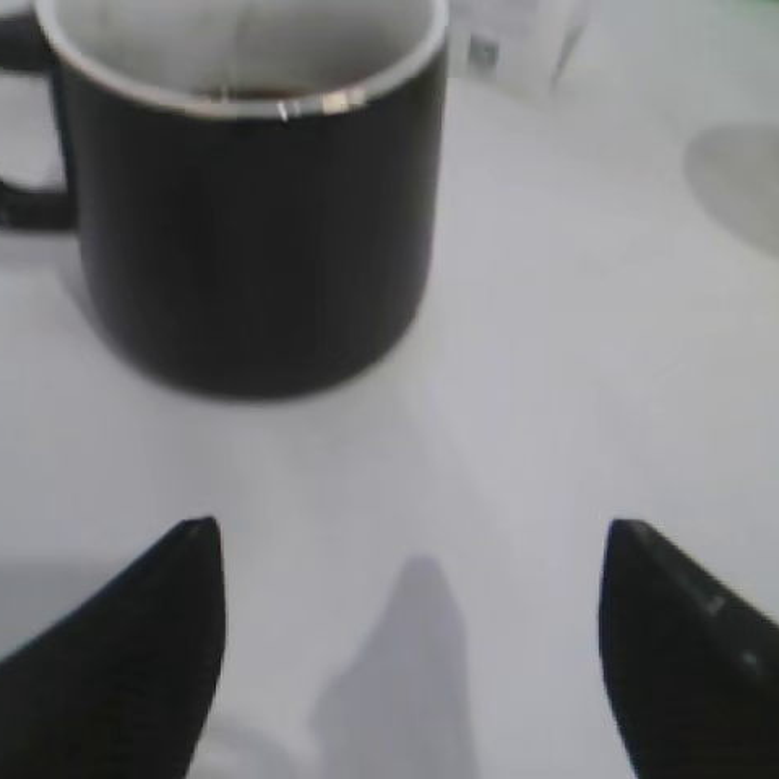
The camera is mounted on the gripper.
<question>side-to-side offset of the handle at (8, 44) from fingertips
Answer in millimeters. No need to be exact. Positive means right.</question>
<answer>-81</answer>
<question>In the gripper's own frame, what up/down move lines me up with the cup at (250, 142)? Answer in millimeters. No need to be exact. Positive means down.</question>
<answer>-58</answer>
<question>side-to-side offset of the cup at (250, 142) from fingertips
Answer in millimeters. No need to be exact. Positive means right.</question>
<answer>-28</answer>
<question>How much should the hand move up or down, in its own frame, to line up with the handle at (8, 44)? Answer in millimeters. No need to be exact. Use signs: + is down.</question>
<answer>-74</answer>
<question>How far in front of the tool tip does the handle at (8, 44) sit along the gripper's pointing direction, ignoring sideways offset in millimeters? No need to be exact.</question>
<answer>73</answer>
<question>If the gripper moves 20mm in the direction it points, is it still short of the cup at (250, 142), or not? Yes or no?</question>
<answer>Yes</answer>
